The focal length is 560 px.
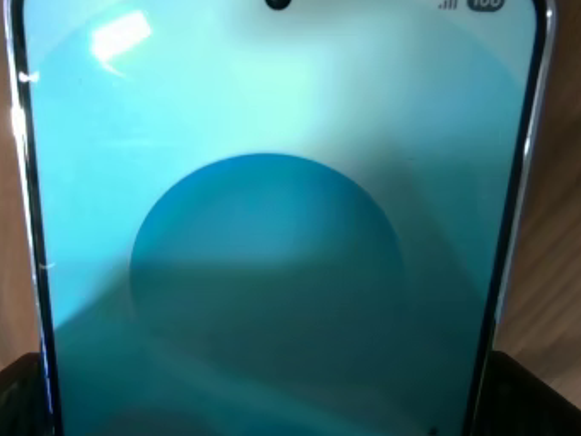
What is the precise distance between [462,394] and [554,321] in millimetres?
215

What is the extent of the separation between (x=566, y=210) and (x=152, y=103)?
0.692 feet

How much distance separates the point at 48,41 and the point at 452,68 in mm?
53

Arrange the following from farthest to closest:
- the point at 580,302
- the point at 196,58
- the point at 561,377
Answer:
the point at 561,377 → the point at 580,302 → the point at 196,58

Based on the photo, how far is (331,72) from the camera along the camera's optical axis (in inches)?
2.86

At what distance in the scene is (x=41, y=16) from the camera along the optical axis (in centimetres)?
6.8

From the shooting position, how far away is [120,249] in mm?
80

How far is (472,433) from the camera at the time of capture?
3.71 inches

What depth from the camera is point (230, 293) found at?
84mm

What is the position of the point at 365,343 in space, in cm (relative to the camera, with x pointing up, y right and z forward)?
(-1.9, 1.1, 8.8)

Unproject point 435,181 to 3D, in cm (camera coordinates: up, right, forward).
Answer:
(0.5, 2.0, 7.9)

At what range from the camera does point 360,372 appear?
3.52 inches

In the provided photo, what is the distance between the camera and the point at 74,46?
0.070m

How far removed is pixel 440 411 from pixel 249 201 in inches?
1.84

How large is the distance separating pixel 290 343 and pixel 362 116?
3.7 centimetres

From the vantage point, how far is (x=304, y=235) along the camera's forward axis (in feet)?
0.266

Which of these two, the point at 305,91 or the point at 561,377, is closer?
the point at 305,91

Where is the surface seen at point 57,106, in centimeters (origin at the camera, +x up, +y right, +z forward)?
(1.5, -3.2, 7.2)

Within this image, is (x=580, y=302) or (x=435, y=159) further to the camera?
(x=580, y=302)

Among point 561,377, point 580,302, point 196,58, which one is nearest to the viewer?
point 196,58

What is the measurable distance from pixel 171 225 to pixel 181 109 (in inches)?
0.67

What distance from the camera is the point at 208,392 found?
0.294ft

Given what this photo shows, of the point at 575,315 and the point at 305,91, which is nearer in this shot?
the point at 305,91
